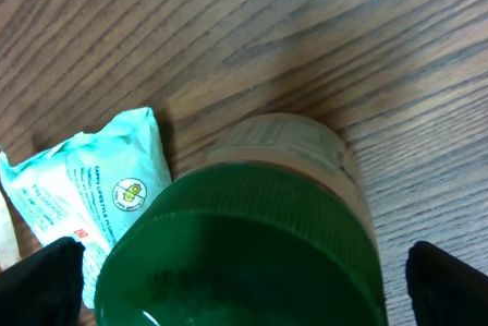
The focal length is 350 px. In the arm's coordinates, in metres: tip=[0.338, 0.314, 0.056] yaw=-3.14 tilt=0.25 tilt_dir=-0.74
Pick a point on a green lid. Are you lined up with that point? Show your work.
Green lid: at (246, 251)
Where the gripper would land: (253, 258)
Offset right in the picture ≈ 0.003 m
Offset up in the picture ≈ 0.018 m
Picture right, in the arm's axes = (cos(yaw), sin(yaw)) = (cos(-3.14), sin(-3.14)) = (-1.000, -0.002)
Picture up, in the arm's axes = (-sin(yaw), cos(yaw)) = (0.002, -1.000)
Move = offset right × picture right + offset up × picture up = 0.003 × (-1.000, -0.002) + 0.018 × (0.002, -1.000) = (-0.003, -0.018) m
New position = tip + move = (0.338, 0.314) + (-0.003, -0.018) = (0.335, 0.296) m
Distance to move = √((-0.003)² + (-0.018)²) = 0.018 m
Lined up (within 0.02 m)? 0.018 < 0.02, so yes
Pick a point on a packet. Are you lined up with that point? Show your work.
Packet: at (81, 190)
Where the gripper would land: (253, 258)
Offset right in the picture ≈ -0.073 m
Offset up in the picture ≈ -0.001 m
Picture right, in the arm's axes = (cos(yaw), sin(yaw)) = (cos(-3.14), sin(-3.14)) = (-1.000, -0.002)
Picture up, in the arm's axes = (-sin(yaw), cos(yaw)) = (0.002, -1.000)
Move = offset right × picture right + offset up × picture up = -0.073 × (-1.000, -0.002) + (-0.001) × (0.002, -1.000) = (0.073, 0.001) m
New position = tip + move = (0.338, 0.314) + (0.073, 0.001) = (0.411, 0.315) m
Distance to move = √(0.073² + 0.001²) = 0.073 m
Lined up (within 0.02 m)? 0.073 ≥ 0.02, so no
